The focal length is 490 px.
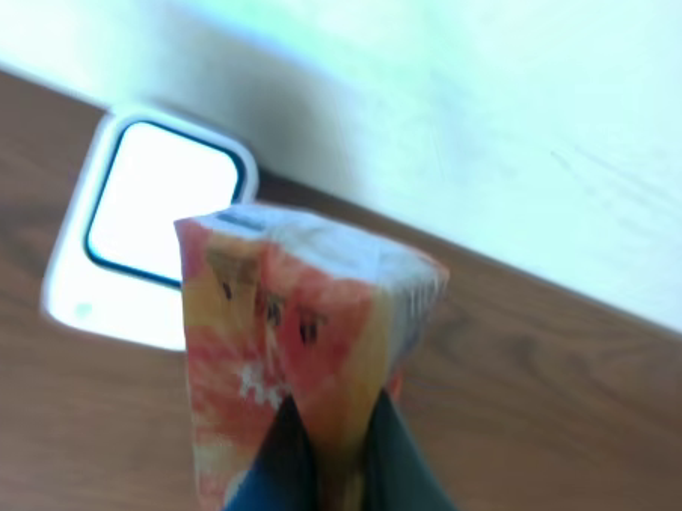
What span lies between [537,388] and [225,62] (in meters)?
0.382

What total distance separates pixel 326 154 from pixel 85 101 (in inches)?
6.89

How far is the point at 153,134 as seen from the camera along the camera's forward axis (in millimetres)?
264

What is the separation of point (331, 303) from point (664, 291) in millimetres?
527

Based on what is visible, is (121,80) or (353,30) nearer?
(353,30)

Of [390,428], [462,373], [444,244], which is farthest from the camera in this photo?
[444,244]

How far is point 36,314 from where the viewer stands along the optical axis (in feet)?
0.944

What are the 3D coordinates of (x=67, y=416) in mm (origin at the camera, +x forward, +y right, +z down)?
(279, -160, 94)

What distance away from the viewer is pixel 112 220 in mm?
254

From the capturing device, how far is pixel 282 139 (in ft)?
1.155

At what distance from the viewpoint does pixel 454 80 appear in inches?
11.03

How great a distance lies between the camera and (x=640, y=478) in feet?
1.572

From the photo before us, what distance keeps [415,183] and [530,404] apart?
23.1cm

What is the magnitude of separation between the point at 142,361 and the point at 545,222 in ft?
1.063

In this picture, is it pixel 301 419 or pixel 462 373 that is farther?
pixel 462 373

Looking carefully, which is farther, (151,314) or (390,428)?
(151,314)

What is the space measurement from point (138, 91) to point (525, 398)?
40.4cm

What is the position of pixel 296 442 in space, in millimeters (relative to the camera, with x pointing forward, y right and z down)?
(73, -7, 28)

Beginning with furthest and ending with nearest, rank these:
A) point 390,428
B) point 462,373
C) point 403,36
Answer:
point 462,373
point 403,36
point 390,428

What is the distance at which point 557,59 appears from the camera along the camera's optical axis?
258 millimetres

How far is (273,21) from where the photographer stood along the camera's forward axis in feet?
0.857

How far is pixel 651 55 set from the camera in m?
0.249

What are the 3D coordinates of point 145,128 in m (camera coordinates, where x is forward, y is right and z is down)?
(0.262, -0.106, -0.069)
